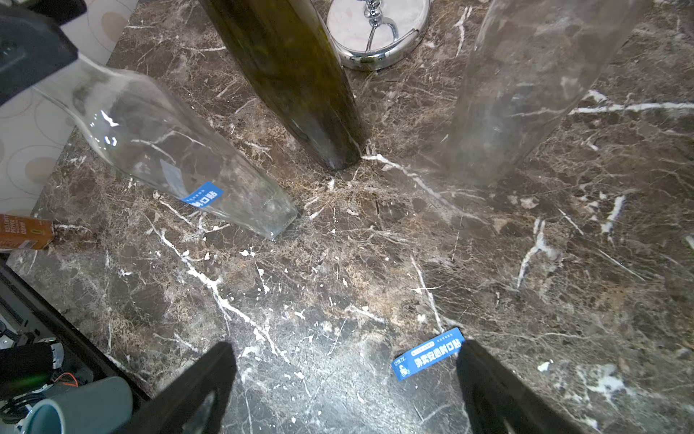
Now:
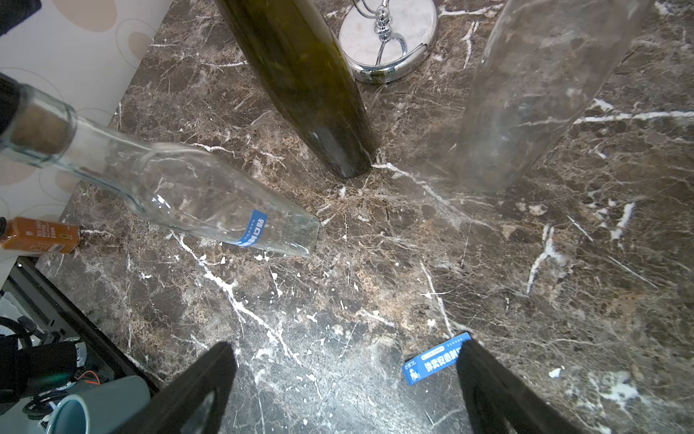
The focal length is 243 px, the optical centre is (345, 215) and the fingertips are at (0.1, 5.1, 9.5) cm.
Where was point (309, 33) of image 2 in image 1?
[292, 15]
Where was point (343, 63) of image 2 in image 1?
[330, 48]
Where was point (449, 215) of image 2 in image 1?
[440, 208]
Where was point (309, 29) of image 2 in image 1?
[292, 11]
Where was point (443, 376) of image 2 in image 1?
[432, 371]
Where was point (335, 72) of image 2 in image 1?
[321, 58]
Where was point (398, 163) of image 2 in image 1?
[389, 155]
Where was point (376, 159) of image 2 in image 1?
[366, 150]
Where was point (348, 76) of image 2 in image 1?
[335, 62]
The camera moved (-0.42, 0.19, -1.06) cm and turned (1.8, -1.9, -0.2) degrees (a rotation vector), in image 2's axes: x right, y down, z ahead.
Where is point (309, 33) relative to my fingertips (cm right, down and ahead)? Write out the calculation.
In image 1: (292, 15)
Lens distortion: small
With the camera's turn undone = (292, 15) rotated by (-1.8, 1.9, 0.2) degrees = (302, 29)
Disparity in x = 302 - 309 = -7 px, too small to triangulate
Depth by eye ≈ 15.9 cm
Right of the camera ≈ -2.4 cm
Down from the camera ≈ -11.1 cm
From the fingertips = (right, down, depth) - fingertips = (-2.4, -11.1, 15.9) - (0.1, 5.1, 9.5) = (-2.5, -16.2, 6.4) cm
Between the fingers? no
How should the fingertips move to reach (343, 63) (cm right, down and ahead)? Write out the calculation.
In image 1: (330, 48)
Lens distortion: small
With the camera's turn undone = (330, 48) rotated by (-1.8, 1.9, 0.2) degrees = (339, 59)
Disparity in x = 339 - 343 = -4 px, too small to triangulate
Depth by eye ≈ 19.5 cm
Right of the camera ≈ -0.2 cm
Down from the camera ≈ -11.4 cm
From the fingertips = (right, down, depth) - fingertips = (-0.2, -11.4, 19.5) - (0.1, 5.1, 9.5) = (-0.3, -16.5, 10.0) cm
Between the fingers? no
